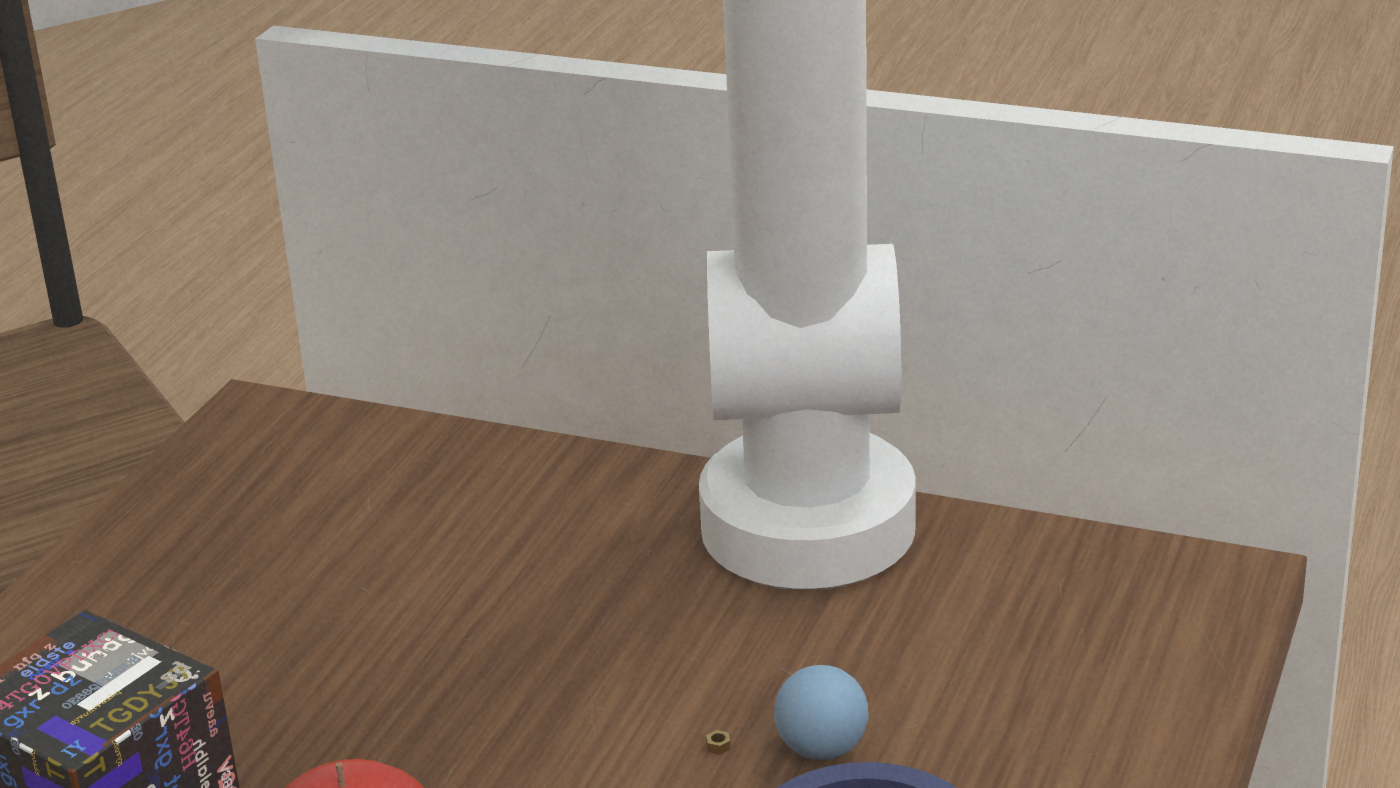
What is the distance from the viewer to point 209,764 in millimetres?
930

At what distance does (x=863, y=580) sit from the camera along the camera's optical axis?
1148 millimetres

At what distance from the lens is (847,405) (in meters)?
1.111

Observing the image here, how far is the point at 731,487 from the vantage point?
116.0 centimetres

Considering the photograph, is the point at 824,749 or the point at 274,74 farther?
the point at 274,74

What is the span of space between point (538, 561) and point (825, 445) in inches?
6.10

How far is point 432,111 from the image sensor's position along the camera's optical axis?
4.329ft

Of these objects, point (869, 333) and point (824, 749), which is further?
point (869, 333)

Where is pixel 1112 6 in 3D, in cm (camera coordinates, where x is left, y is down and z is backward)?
(-69.9, -65.7, -413.9)

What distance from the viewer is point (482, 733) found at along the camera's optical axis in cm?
106.1

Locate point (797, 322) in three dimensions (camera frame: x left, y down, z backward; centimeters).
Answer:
(-4.3, -3.2, -108.8)

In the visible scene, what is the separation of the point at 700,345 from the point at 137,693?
19.34 inches

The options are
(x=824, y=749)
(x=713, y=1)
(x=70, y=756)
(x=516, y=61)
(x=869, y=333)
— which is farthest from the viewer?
(x=713, y=1)

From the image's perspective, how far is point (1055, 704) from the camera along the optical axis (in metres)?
1.061

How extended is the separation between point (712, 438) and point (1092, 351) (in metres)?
0.229

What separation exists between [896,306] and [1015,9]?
315.1 cm

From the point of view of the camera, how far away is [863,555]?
113.6 cm
